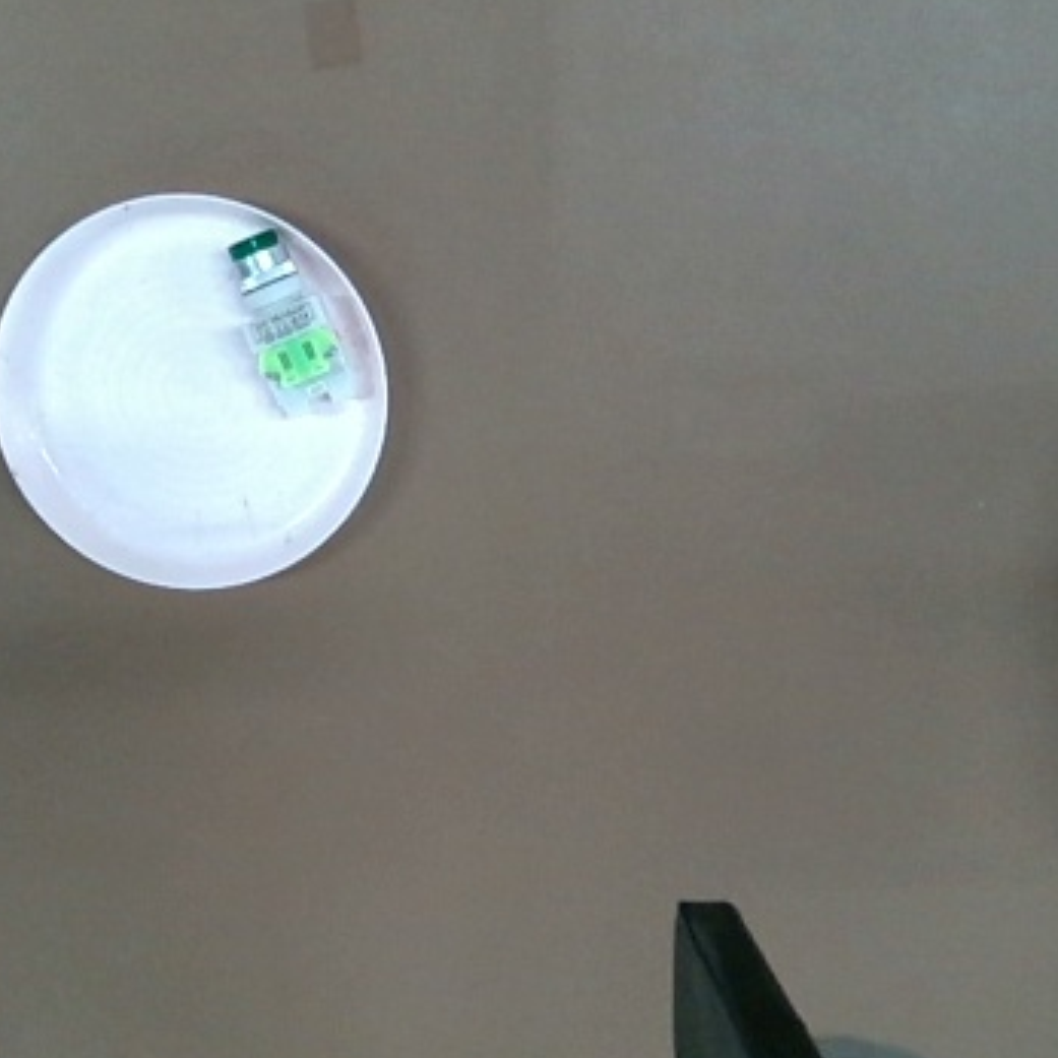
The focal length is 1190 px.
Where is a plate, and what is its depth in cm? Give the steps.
Location: (150, 449)
Opposite edges: (189, 196), (189, 586)
Span in pixels = 586 - 196 = 390 px
Actual span ≈ 18.4 cm
Depth = focal length × actual span / span in pixels = 1190 × 18.4 / 390 = 56.1 cm
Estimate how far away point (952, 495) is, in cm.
56.5
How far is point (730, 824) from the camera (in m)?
0.60
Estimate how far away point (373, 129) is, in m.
0.54
